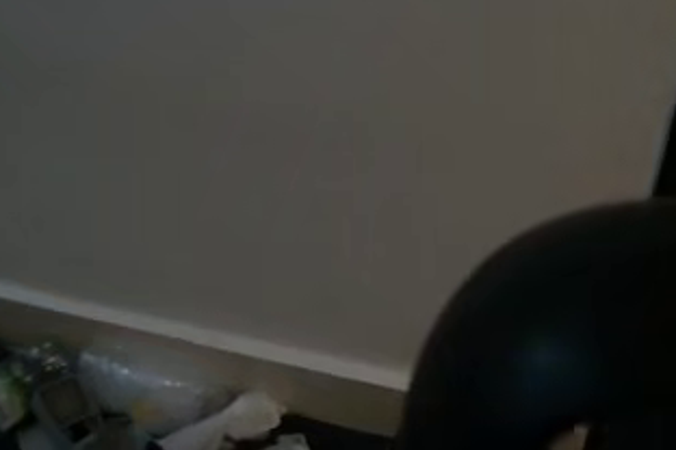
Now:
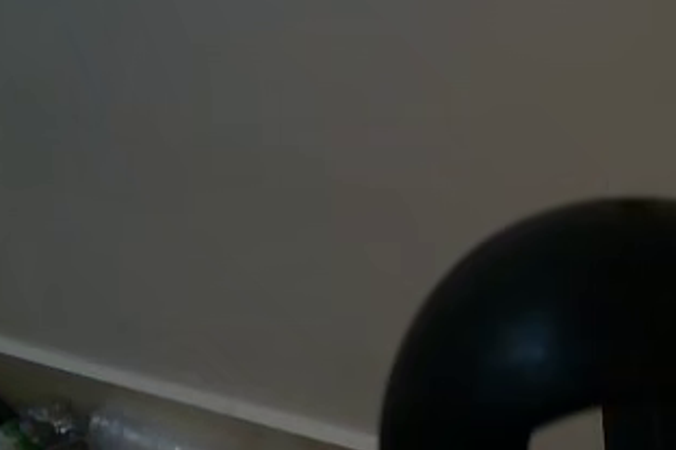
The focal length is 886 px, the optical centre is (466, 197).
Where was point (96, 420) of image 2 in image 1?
[86, 357]
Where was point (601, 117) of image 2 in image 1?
[564, 41]
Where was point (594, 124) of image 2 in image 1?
[558, 48]
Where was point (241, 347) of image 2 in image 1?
[221, 283]
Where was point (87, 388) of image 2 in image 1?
[76, 326]
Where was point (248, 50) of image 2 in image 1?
out of view
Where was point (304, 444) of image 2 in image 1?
[293, 374]
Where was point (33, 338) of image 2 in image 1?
[17, 280]
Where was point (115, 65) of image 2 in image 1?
[56, 5]
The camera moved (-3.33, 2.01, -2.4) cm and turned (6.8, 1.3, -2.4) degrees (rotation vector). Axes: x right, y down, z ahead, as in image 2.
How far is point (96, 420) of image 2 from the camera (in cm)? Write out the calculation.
Same point in image 1: (86, 357)
Lens distortion: small
With the camera's turn undone = (86, 357) rotated by (-6.8, -1.3, 2.4) degrees = (42, 453)
Parallax in x = 42 - 96 = -54 px
Pixels from centre = 42 - 466 = -424 px
Depth = (focal length * move right - pixels from centre * move ahead) / parallax = (886 * (-3.33) - (-424) * (-2.4)) / (-54) = (-2950.38 - 1017.6) / (-54) = -3967.98 / (-54) = 73.5 cm
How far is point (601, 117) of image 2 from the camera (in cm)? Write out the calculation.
Same point in image 1: (564, 41)
Lens distortion: small
With the camera's turn undone = (564, 41) rotated by (-6.8, -1.3, 2.4) degrees = (547, 152)
Parallax in x = 547 - 601 = -54 px
Pixels from centre = 547 - 466 = 81 px
Depth = (focal length * move right - pixels from centre * move ahead) / parallax = (886 * (-3.33) - 81 * (-2.4)) / (-54) = (-2950.38 - (-194.4)) / (-54) = -2755.98 / (-54) = 51.0 cm
